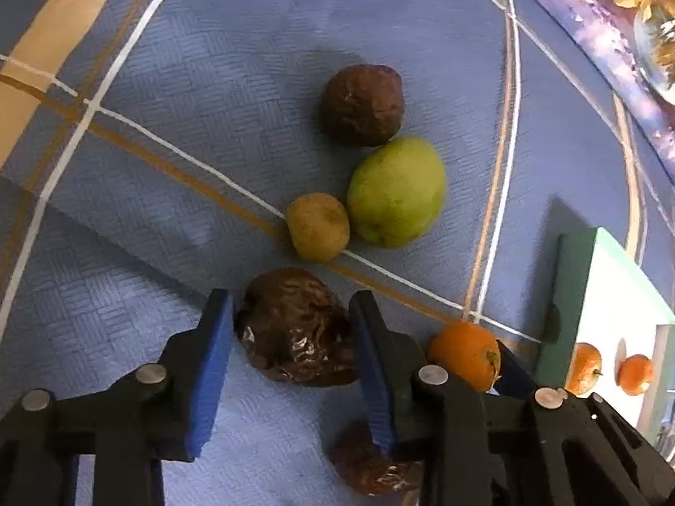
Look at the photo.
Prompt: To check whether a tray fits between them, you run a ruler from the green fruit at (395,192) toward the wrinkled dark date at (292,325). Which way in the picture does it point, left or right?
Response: Left

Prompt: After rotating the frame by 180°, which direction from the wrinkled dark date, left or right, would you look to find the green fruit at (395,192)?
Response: Left

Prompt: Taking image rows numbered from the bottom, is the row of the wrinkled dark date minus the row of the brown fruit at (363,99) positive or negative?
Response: Negative

